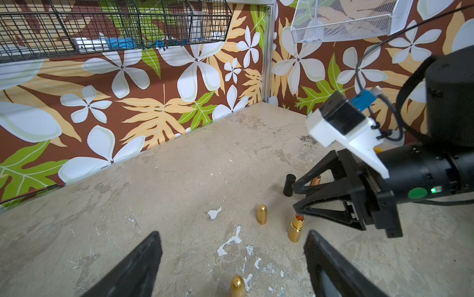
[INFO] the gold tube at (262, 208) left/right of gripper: Right
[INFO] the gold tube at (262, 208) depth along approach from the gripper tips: 16.6 centimetres
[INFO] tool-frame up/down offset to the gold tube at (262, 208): Down 15.0 centimetres
